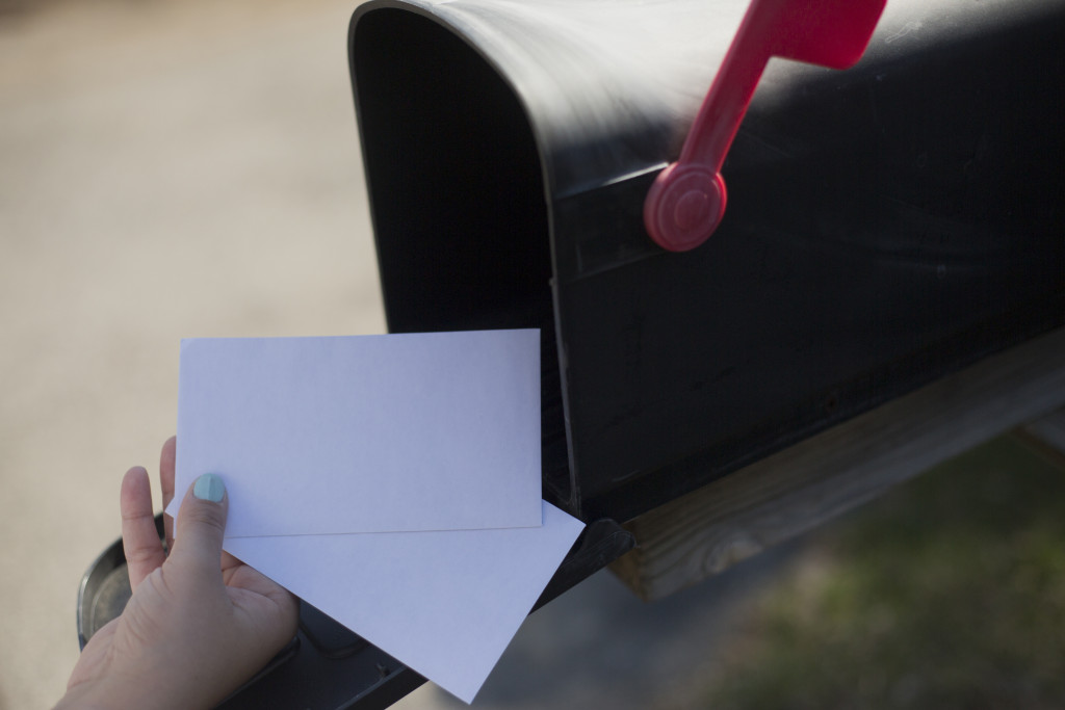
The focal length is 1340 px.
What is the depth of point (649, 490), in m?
0.630
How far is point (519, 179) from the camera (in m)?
0.754
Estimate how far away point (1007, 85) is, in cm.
62.7
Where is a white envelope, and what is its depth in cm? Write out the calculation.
Pixel: (365, 429)
Edges: (180, 429), (538, 432)
Size in the image = sqrt((538 - 180)^2 + (432 - 429)^2) = 358 px
Actual size ≈ 16.3 cm
Distance = focal length * actual size / size in the image = 1340 * 16.3 / 358 = 61.0 cm
